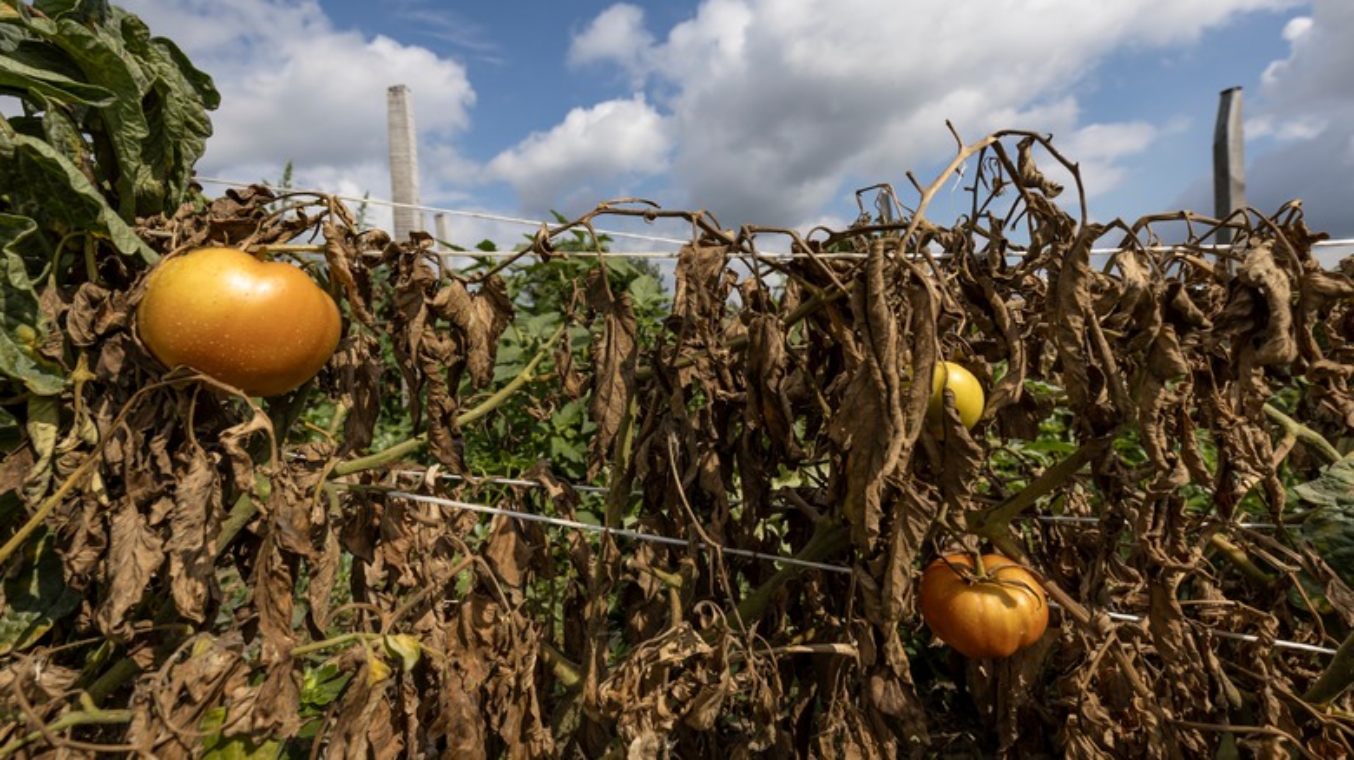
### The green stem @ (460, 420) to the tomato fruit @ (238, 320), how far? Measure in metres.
Approx. 0.141 metres.

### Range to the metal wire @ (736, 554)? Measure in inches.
Approx. 23.2 inches.

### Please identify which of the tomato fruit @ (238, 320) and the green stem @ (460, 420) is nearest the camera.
The tomato fruit.

